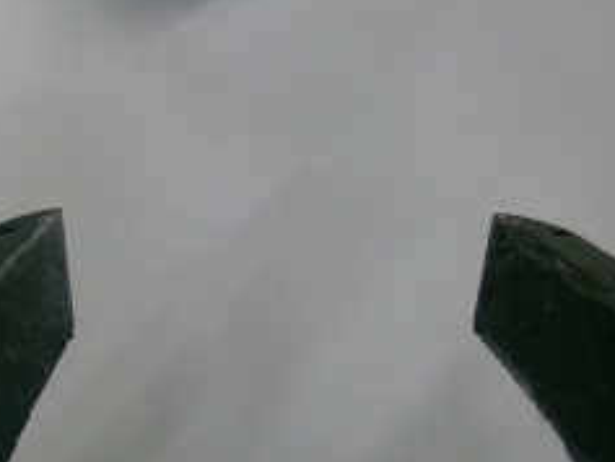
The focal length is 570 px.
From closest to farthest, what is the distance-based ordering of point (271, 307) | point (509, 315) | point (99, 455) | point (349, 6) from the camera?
point (509, 315) < point (99, 455) < point (271, 307) < point (349, 6)

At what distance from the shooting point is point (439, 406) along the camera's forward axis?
0.535 ft

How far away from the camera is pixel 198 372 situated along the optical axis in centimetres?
15.6

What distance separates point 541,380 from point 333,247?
90 millimetres

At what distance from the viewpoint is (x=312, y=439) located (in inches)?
6.04

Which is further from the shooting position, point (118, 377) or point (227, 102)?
point (227, 102)

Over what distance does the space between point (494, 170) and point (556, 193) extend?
22 millimetres

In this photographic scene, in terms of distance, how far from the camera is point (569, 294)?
0.088 metres

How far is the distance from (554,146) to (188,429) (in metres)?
0.154

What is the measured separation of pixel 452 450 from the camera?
0.159m

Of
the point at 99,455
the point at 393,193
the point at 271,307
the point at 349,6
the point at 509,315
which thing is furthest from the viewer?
the point at 349,6

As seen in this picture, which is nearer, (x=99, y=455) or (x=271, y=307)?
(x=99, y=455)

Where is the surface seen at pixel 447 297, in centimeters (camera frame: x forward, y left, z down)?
(17.7, -4.2, 2.0)

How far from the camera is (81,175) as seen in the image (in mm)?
176

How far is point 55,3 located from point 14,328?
6.47 inches

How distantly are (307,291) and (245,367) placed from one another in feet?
0.097

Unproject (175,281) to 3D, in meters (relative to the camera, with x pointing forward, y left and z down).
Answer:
(0.166, 0.040, 0.015)

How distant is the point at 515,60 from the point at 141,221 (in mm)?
148

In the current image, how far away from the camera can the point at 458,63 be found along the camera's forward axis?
216 millimetres

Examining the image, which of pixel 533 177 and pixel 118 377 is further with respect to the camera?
pixel 533 177

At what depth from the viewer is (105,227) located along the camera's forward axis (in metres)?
0.169

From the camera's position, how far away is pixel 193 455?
146 mm

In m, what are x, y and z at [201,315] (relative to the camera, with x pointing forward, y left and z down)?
(0.163, 0.032, 0.025)
